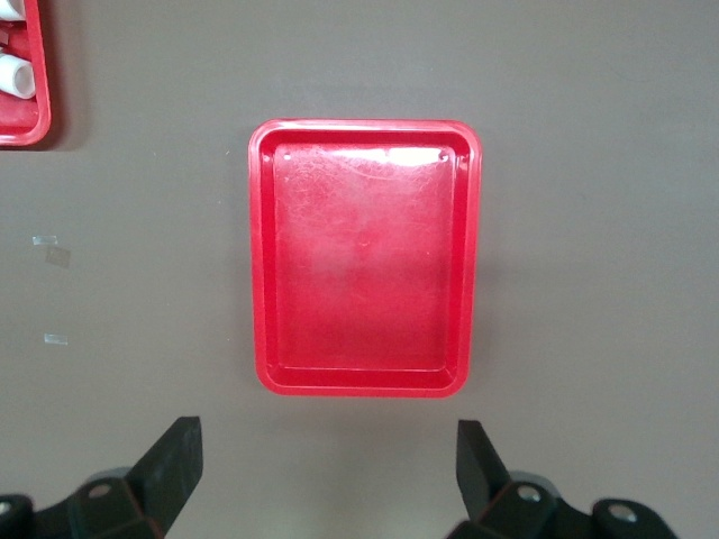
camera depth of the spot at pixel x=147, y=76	51 cm
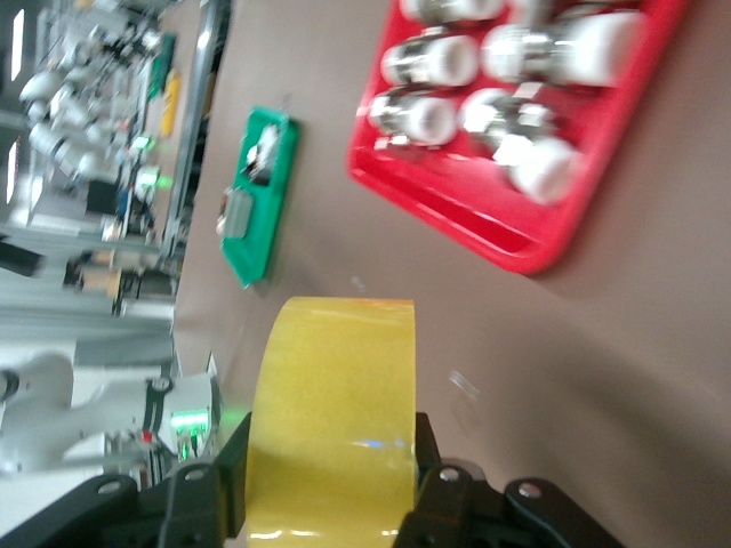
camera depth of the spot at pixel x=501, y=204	37 cm
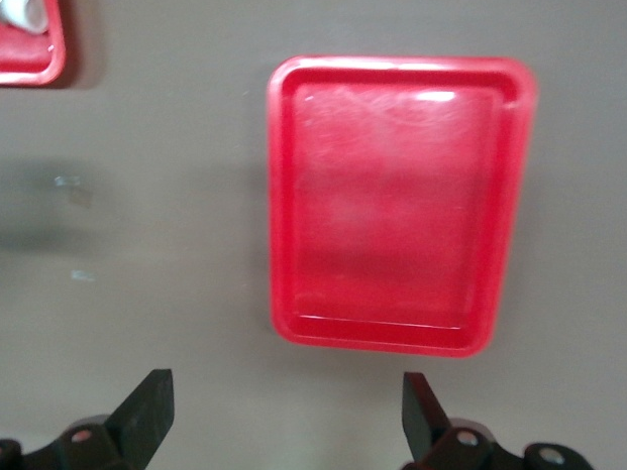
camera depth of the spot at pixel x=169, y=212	49 cm
